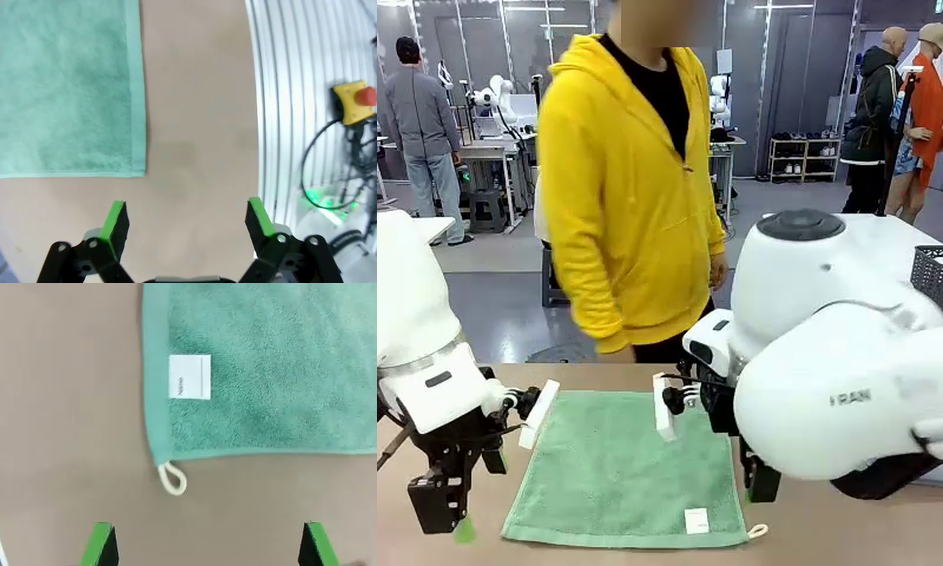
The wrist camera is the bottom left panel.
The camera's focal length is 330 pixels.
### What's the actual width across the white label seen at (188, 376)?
~3.0cm.

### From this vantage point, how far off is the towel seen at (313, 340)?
~25.2cm.

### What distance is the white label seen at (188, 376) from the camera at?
~23.6cm.

